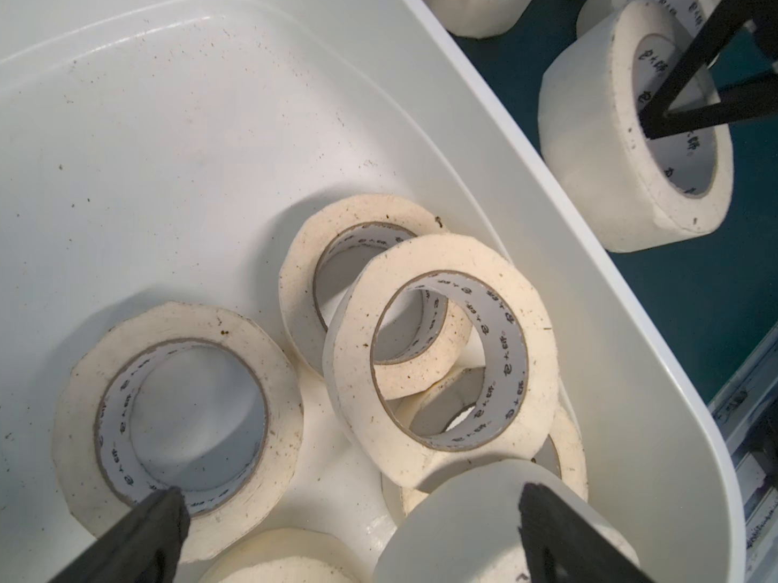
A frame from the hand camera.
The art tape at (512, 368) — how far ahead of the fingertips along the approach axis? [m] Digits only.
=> 0.082
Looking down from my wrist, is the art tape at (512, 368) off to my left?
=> no
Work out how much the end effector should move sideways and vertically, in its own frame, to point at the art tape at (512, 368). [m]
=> right: 0.080, down: 0.035
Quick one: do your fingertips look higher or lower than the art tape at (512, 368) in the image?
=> lower
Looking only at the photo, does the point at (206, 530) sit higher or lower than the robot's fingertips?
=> lower
